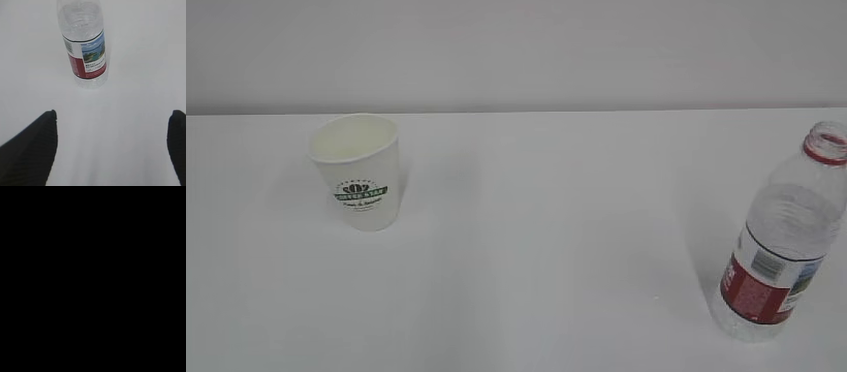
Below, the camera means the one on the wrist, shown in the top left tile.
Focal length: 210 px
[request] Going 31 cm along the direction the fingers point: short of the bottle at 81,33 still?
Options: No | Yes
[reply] No
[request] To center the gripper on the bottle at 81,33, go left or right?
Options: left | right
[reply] left
